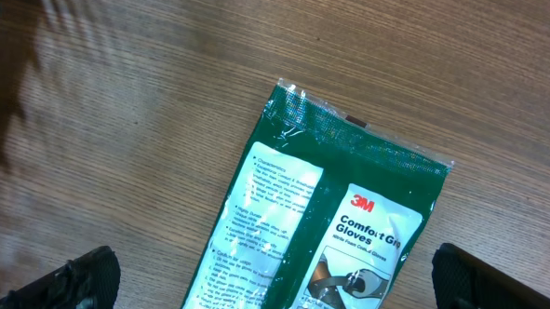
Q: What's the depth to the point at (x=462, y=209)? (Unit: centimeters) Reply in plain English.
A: From where the picture was taken, the point at (x=462, y=209) is about 22.7 centimeters away.
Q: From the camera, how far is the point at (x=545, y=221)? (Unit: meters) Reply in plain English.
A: The point at (x=545, y=221) appears at a camera distance of 0.231 meters.
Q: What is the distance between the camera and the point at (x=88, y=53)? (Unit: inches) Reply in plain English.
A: The camera is separated from the point at (x=88, y=53) by 8.2 inches.
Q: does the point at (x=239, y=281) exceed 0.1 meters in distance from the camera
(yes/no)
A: yes
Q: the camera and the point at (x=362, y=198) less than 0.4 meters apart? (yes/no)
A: yes
